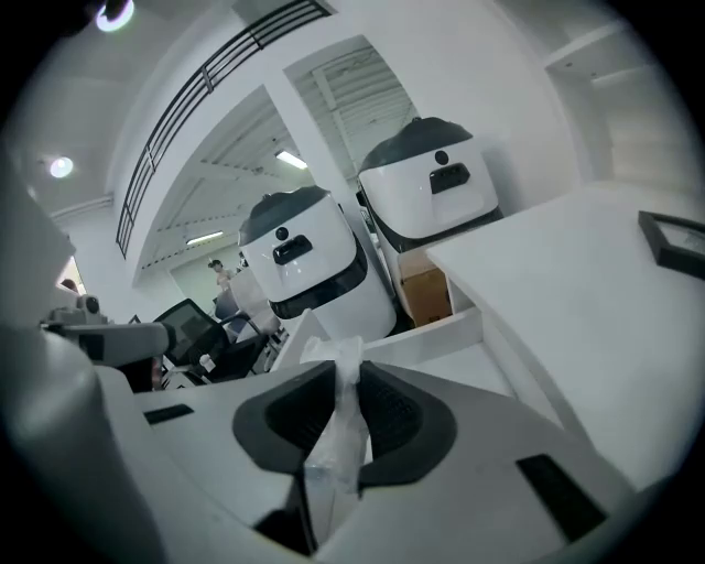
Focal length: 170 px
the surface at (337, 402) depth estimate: 98 millimeters.
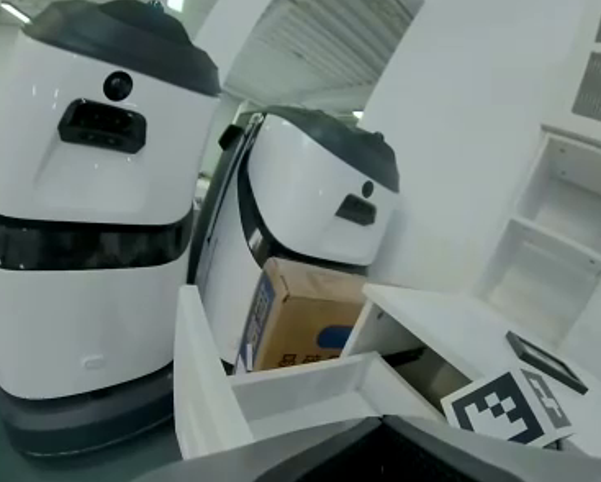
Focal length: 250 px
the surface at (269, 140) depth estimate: 757 millimeters.
